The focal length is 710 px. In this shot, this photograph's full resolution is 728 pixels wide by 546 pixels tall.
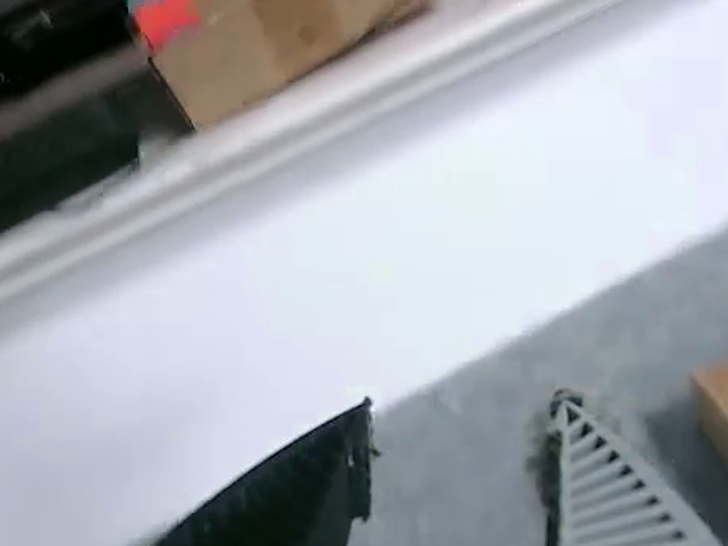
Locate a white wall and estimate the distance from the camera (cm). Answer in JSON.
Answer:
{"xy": [364, 247], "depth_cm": 49.3}

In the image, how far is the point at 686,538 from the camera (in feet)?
0.30

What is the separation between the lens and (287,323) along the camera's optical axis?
1.652 ft

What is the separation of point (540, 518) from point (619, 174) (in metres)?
0.26

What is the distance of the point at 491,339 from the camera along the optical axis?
57.4cm

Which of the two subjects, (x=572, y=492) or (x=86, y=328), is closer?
(x=572, y=492)

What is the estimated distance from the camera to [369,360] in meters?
0.55

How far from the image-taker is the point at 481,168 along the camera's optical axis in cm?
49.2

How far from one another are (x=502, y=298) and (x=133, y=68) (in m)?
0.31

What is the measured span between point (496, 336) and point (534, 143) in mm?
162

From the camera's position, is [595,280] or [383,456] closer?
[383,456]

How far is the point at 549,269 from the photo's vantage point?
558 mm

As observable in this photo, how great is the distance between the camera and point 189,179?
15.36 inches

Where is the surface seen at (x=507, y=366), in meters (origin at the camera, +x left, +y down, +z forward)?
(-0.113, 0.074, 0.557)

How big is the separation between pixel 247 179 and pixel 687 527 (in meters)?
0.35

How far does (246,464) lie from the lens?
1.829 ft

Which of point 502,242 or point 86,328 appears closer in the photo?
point 86,328

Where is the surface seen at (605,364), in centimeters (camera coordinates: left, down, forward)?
(-18.0, 6.8, 52.3)
